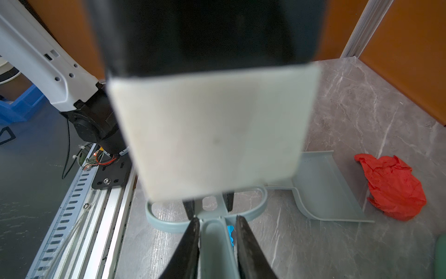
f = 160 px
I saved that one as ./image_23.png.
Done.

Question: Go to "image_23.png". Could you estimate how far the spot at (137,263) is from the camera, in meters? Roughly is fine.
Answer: About 0.25 m from the camera.

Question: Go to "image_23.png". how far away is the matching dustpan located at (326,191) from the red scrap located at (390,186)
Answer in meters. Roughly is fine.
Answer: 0.11 m

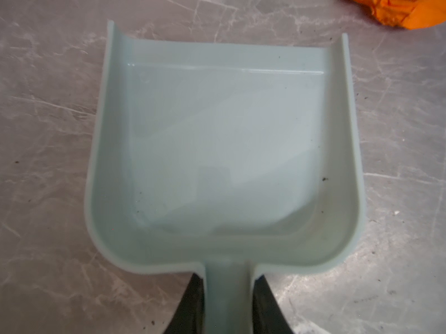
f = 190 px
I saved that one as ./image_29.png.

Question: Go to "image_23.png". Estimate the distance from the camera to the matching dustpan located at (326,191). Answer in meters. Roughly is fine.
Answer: Approximately 0.29 m.

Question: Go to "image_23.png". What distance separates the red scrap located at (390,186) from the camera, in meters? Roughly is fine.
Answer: About 0.28 m from the camera.

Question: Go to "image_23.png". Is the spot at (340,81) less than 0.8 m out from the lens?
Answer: Yep

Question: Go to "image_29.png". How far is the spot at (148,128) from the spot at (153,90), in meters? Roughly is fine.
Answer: 0.02 m or so.

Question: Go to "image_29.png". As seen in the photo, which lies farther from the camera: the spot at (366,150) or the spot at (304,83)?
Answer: The spot at (366,150), by depth.

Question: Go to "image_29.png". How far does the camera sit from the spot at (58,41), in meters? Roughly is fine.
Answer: I'd estimate 0.16 m.

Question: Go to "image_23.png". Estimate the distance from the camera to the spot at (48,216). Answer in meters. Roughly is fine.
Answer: 0.31 m.

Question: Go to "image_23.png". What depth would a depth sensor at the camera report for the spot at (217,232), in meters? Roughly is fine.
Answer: Its depth is about 0.10 m.

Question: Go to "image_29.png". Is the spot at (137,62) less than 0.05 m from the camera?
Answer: Nope

